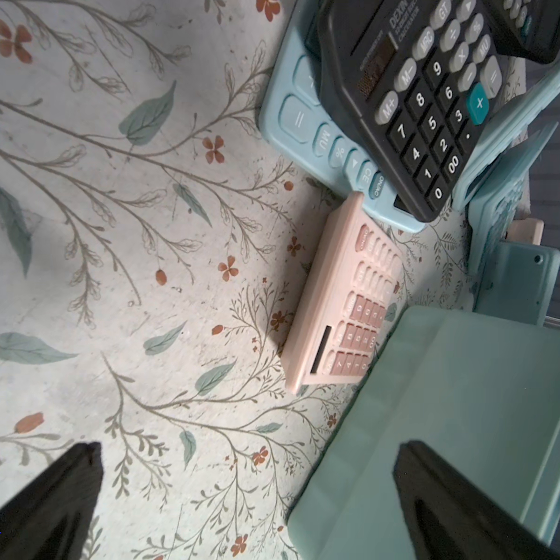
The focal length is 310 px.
**Question:** Compute the distance from the fingertips to the blue calculator near (296, 123). (in cm)
**Answer:** approximately 15.7 cm

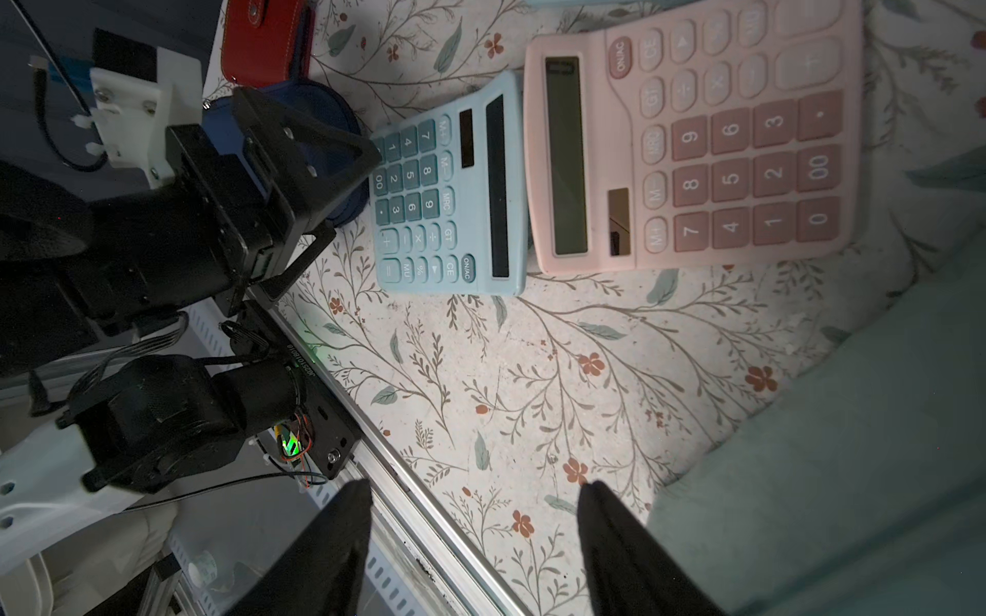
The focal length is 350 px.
**Question:** Compute the distance from the fingertips to the pink calculator near (693, 144). (in cm)
**Answer:** approximately 18.0 cm

